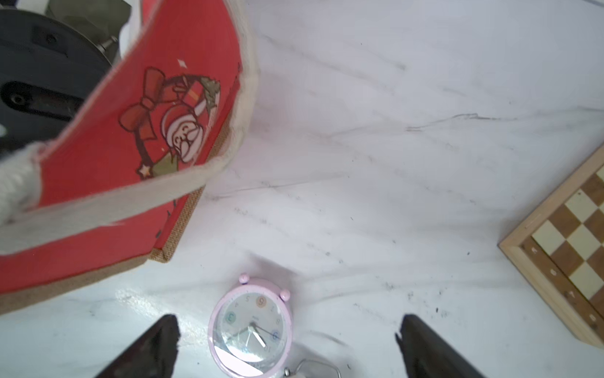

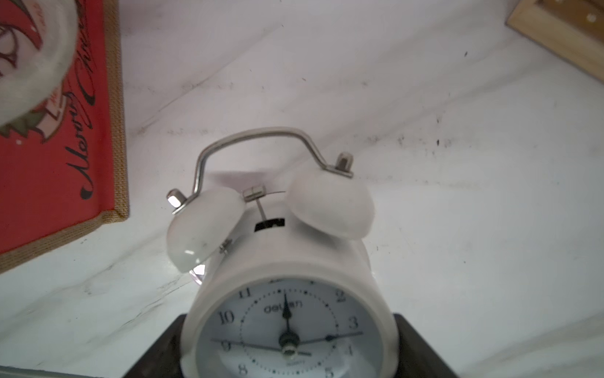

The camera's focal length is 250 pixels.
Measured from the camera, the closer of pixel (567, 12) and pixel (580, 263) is pixel (567, 12).
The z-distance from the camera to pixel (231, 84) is twenty-three centimetres.
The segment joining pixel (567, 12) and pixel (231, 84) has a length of twenty-six centimetres.
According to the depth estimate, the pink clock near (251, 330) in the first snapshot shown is twenty-five centimetres from the camera.
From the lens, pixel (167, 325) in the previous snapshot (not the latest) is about nine centimetres away.
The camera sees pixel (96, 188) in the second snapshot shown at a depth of twenty-one centimetres.
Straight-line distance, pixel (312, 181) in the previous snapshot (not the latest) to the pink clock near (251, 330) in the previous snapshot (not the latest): seventeen centimetres.
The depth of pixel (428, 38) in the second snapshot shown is twenty-two centimetres.
